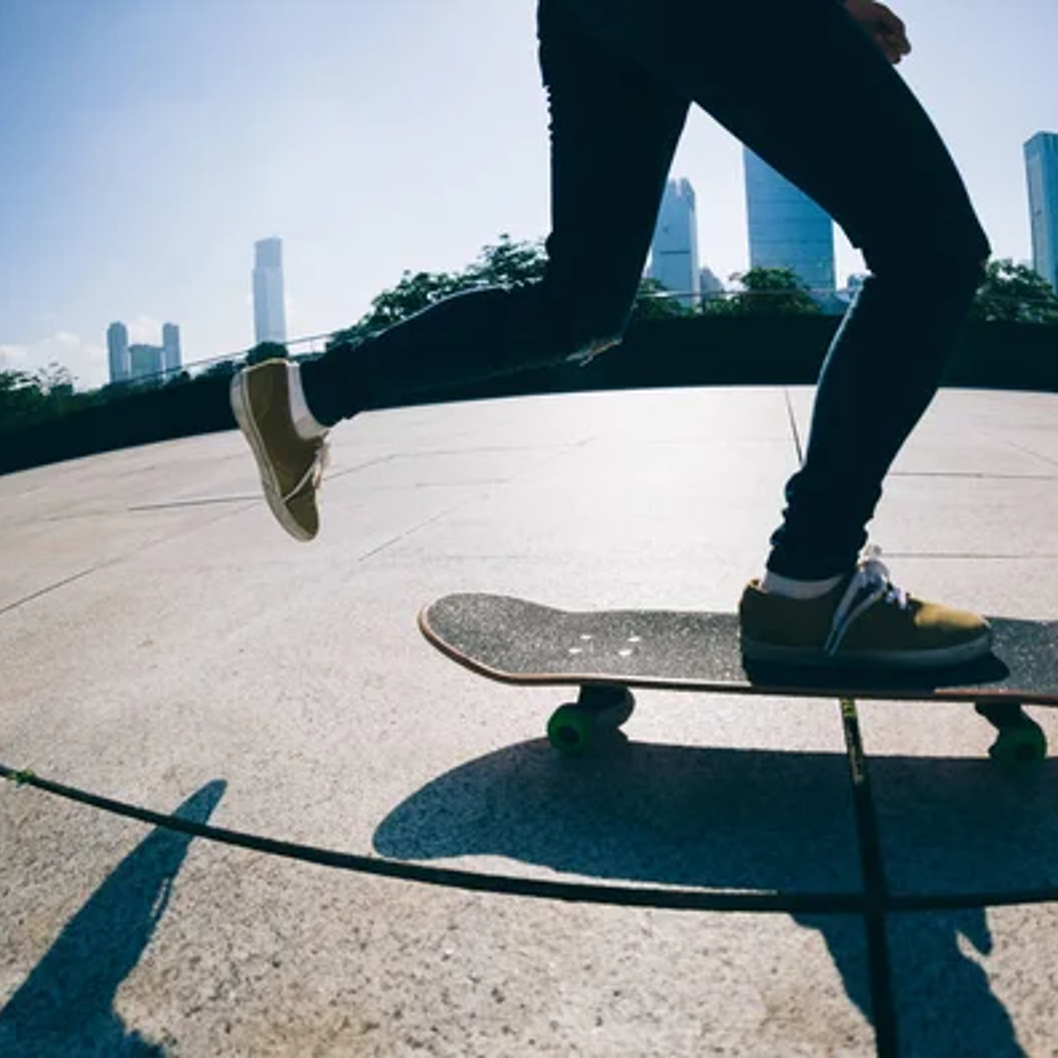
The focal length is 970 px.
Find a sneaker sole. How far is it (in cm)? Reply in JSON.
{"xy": [869, 655], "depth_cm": 103.1}
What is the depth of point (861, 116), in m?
0.937
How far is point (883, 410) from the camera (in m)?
1.025
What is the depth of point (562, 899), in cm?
81.3
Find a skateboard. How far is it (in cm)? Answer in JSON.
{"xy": [722, 663], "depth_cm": 105.1}
